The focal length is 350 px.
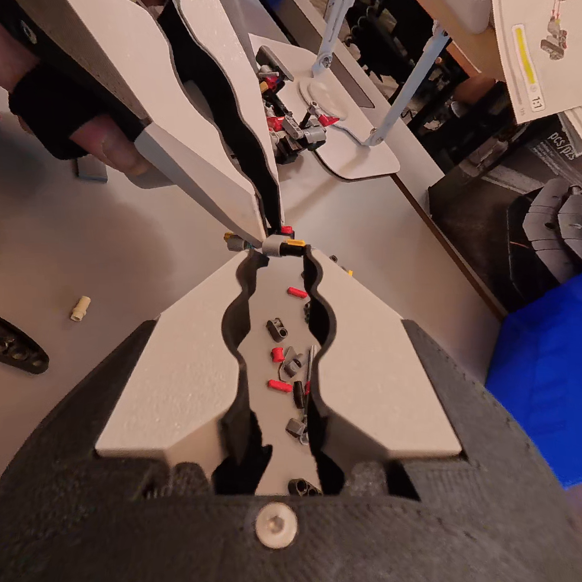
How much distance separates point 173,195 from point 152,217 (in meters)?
0.03

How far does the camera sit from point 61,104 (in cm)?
11.6

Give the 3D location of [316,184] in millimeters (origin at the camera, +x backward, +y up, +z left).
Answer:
(-348, 108, -25)

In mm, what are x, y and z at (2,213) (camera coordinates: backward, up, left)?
(-171, 40, 146)

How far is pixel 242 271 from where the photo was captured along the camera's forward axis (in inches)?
4.54

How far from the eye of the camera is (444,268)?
412mm

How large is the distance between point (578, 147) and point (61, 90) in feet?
1.05

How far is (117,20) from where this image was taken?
0.11 metres

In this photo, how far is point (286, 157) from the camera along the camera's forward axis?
0.980ft

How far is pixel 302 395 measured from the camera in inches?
8.56

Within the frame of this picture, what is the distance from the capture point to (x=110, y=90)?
0.336ft

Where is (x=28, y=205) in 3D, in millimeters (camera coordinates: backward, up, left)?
(-180, 46, 140)

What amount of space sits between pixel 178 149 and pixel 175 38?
50mm

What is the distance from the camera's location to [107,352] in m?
0.17

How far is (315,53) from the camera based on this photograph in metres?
0.52

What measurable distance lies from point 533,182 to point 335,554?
1.467ft

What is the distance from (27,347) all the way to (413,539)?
162 mm
